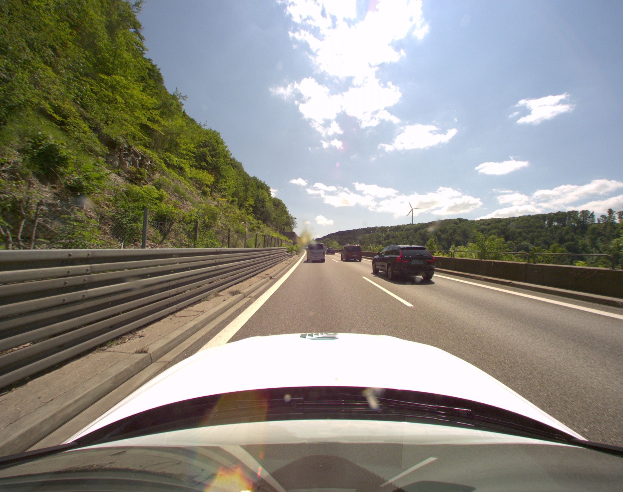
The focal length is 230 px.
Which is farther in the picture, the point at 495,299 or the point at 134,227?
the point at 134,227

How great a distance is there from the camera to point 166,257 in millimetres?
4647

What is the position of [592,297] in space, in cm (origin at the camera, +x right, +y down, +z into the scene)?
(736, 138, 621)

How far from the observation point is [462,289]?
8.23m

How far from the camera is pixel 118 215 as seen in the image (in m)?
6.86

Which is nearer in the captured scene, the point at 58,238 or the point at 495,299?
the point at 58,238

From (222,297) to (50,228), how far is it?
3841mm

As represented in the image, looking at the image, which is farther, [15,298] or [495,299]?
[495,299]

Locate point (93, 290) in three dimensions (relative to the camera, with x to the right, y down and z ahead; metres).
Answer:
(-2.94, 0.59, 3.08)

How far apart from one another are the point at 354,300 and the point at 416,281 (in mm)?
4801

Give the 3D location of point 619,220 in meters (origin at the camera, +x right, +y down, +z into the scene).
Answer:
(13.76, -1.08, 10.57)

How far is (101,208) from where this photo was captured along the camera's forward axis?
668cm

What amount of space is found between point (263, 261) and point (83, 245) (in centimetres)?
883

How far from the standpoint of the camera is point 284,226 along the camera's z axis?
7741 centimetres

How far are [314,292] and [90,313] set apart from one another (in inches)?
221

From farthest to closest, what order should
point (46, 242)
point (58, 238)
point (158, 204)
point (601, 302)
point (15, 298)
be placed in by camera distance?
point (158, 204), point (601, 302), point (46, 242), point (58, 238), point (15, 298)

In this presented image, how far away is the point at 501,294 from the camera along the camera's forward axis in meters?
7.36

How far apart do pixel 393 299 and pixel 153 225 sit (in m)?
9.14

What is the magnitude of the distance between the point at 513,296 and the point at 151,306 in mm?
9349

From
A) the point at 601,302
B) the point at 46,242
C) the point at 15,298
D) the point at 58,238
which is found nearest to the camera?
the point at 15,298

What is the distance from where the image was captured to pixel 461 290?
8081 millimetres

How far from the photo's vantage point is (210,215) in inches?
514

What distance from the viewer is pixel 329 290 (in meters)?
8.10
